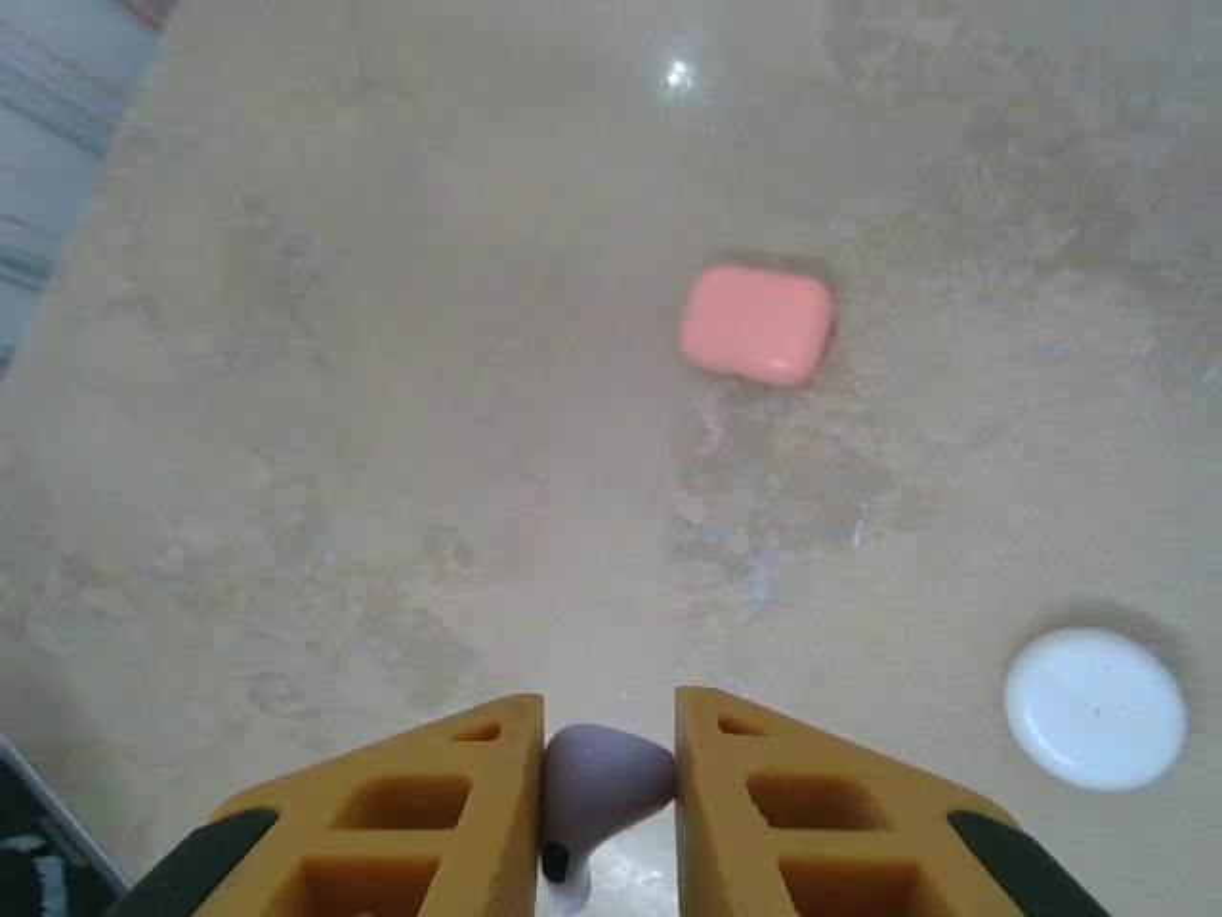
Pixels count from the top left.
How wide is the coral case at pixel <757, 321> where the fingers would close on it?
5.9 cm
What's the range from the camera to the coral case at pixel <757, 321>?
29.9 cm
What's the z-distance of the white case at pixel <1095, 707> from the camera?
23.5 cm
